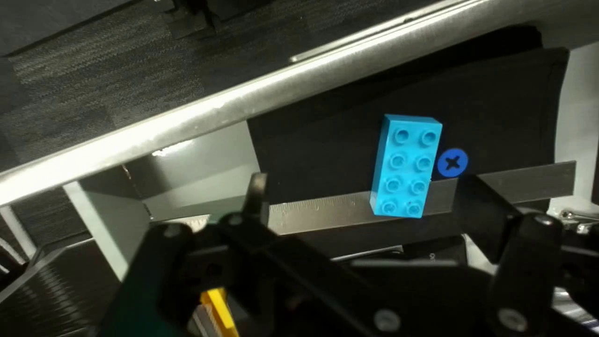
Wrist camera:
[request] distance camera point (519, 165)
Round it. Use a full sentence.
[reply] From the lens, point (519, 165) is about 10 inches away.
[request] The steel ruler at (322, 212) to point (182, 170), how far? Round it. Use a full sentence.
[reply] As the crow flies, the steel ruler at (322, 212) to point (182, 170) is 5 inches.
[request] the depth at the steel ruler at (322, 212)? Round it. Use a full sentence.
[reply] The distance from the camera to the steel ruler at (322, 212) is 10 inches.
